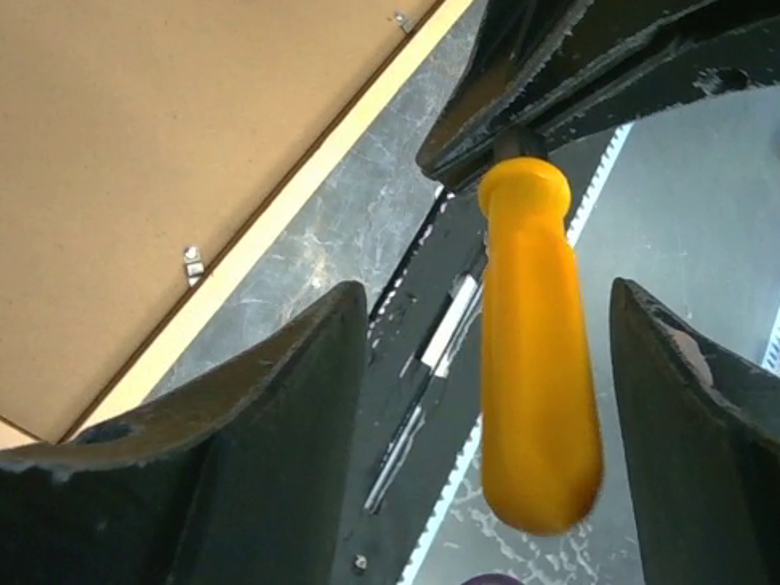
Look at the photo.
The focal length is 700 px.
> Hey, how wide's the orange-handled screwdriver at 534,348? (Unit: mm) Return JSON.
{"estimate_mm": 17}
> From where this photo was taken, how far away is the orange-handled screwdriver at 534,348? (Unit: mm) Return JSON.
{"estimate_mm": 104}
